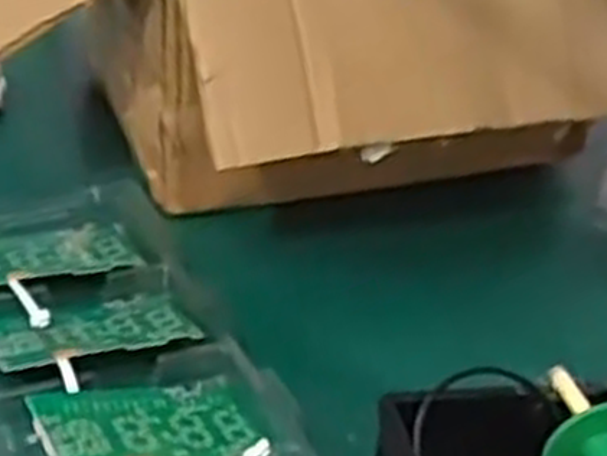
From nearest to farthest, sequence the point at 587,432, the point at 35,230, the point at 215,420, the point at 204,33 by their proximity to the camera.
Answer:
1. the point at 587,432
2. the point at 215,420
3. the point at 204,33
4. the point at 35,230

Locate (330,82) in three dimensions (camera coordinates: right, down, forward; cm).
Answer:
(1.9, -10.1, 78.4)

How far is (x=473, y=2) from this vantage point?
815 mm

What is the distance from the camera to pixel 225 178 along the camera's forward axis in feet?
2.872

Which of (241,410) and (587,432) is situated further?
(241,410)

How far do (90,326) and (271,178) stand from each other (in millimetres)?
220

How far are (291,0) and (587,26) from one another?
9.31 inches

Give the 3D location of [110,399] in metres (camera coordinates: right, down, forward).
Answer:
(-0.116, 0.103, 0.663)

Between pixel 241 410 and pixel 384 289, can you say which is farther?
pixel 384 289

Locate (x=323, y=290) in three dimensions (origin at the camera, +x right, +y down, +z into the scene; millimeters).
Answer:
(16, 49, 865)

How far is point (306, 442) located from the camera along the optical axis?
66.6 centimetres

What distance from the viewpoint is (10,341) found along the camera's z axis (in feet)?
2.327

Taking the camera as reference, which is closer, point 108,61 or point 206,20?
point 206,20

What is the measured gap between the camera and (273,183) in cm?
89.5

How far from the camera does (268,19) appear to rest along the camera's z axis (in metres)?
0.778

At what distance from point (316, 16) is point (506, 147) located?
0.177m

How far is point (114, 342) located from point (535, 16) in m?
0.392

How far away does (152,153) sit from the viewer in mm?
884

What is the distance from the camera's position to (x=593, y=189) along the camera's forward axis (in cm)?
99.0

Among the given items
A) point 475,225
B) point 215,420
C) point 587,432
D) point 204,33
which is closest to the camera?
point 587,432

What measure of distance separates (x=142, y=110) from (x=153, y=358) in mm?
247

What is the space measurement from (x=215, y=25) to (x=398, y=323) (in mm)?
261

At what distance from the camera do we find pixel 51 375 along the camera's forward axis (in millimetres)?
692
